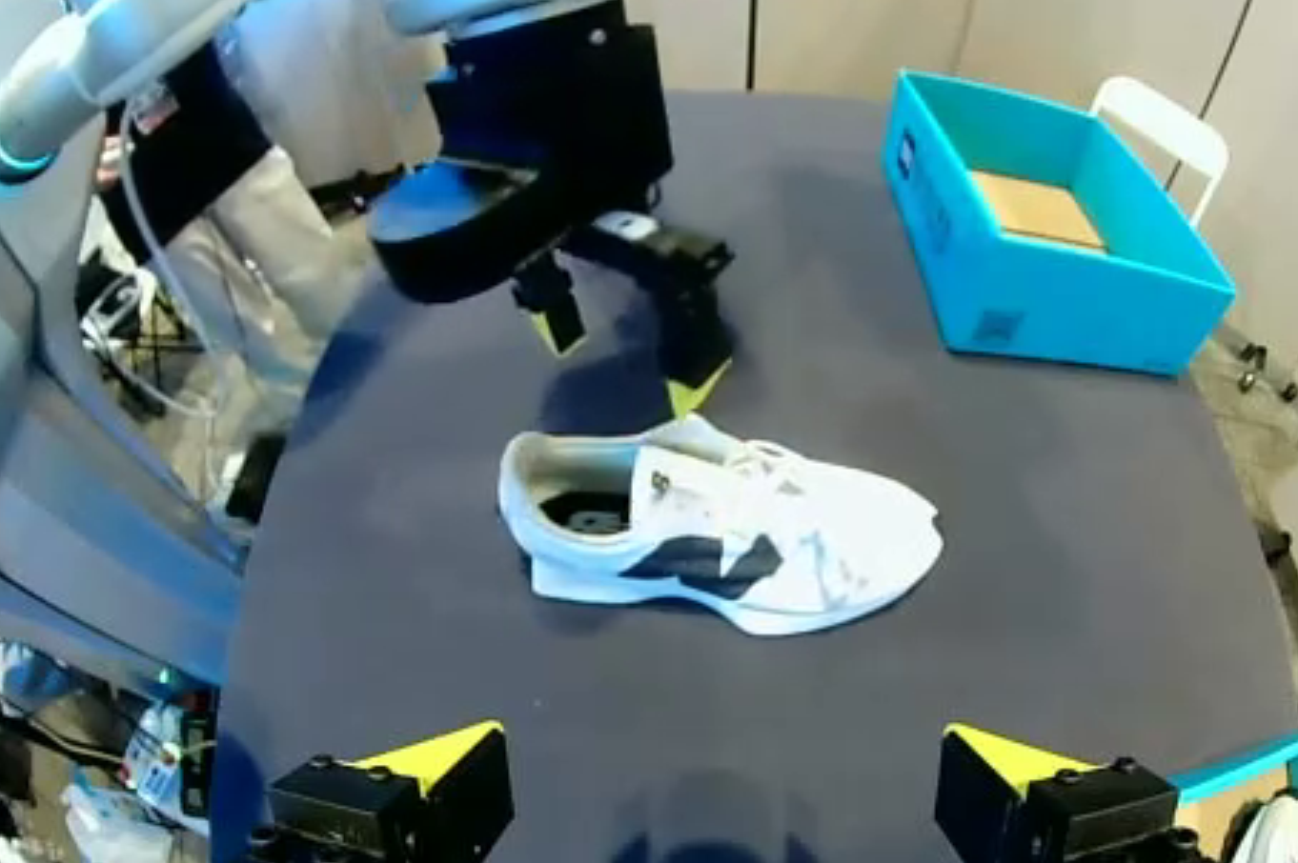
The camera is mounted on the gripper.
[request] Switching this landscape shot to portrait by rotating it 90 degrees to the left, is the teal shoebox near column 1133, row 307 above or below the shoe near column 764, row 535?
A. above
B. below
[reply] A. above
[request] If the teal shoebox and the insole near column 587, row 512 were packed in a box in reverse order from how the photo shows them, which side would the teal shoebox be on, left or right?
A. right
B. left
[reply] B. left
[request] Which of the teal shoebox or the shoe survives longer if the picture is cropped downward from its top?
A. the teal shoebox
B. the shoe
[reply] B. the shoe
